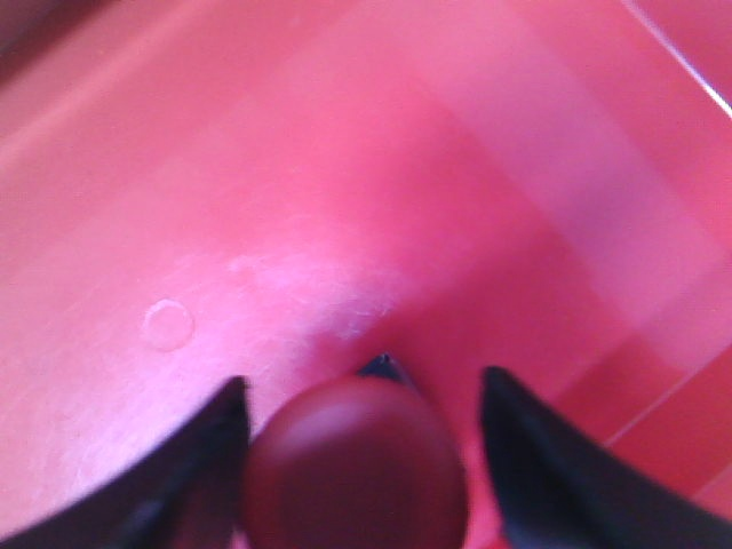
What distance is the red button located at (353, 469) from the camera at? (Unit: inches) 3.6
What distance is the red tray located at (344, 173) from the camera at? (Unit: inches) 6.9
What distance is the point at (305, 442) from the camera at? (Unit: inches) 3.7
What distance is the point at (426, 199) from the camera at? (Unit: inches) 6.8
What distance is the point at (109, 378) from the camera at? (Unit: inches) 6.9
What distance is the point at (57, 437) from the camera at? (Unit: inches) 6.9
